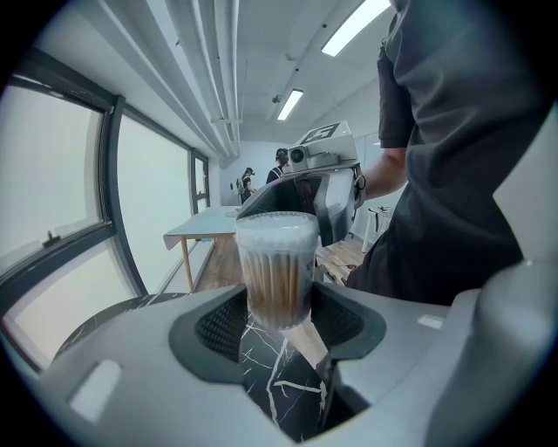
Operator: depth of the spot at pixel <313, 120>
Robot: 371 cm
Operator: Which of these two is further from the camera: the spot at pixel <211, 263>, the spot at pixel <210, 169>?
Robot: the spot at pixel <210, 169>
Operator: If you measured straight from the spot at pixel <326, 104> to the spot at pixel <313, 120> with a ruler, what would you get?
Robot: 104 cm
